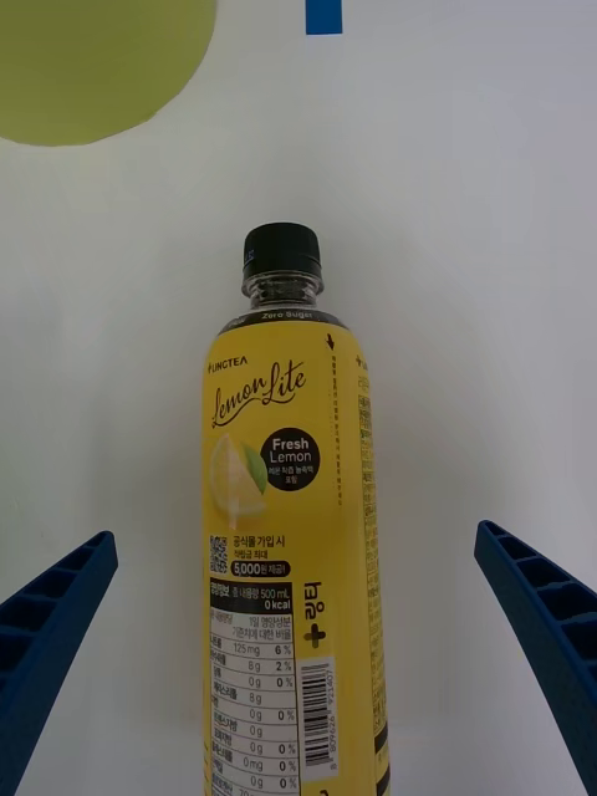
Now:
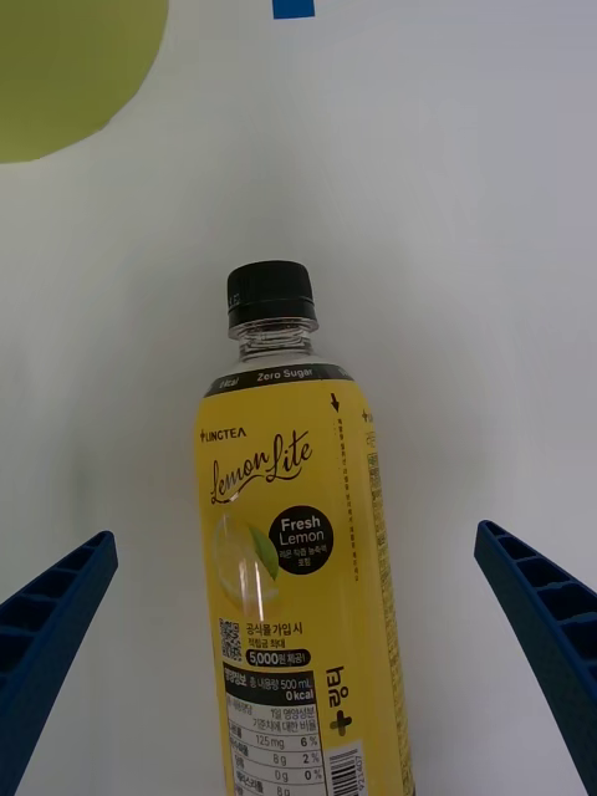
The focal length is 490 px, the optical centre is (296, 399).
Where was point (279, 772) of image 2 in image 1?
[252, 679]
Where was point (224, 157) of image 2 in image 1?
[253, 148]
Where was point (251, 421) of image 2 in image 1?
[253, 350]
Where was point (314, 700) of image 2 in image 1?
[290, 611]
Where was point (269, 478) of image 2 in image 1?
[265, 401]
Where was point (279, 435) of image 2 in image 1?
[276, 364]
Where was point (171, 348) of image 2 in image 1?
[191, 311]
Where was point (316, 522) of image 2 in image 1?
[305, 444]
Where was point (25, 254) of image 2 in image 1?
[71, 222]
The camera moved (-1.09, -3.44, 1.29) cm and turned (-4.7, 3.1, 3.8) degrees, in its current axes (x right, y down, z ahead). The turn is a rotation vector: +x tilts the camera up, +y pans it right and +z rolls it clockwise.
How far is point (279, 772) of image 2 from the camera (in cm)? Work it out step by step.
Match in image 1: (252, 679)
Lens distortion: too large to triangulate
Depth ≈ 13.9 cm
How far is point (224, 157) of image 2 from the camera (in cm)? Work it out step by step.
Match in image 1: (253, 148)
Lens distortion: small
Without the rotation = (253, 148) rotated by (4.7, -3.1, -3.8) degrees = (205, 97)
Disparity in y = 97 − 157 = -60 px
Pixels from centre = 97 − 399 = -302 px
Depth = (focal length × move down − pixels from centre × move ahead) ÷ disparity = (490 × (-3.44) − (-302) × 1.29) ÷ (-60) = (-1685.6 − (-389.58)) ÷ (-60) = -1296.02 ÷ (-60) = 21.6 cm
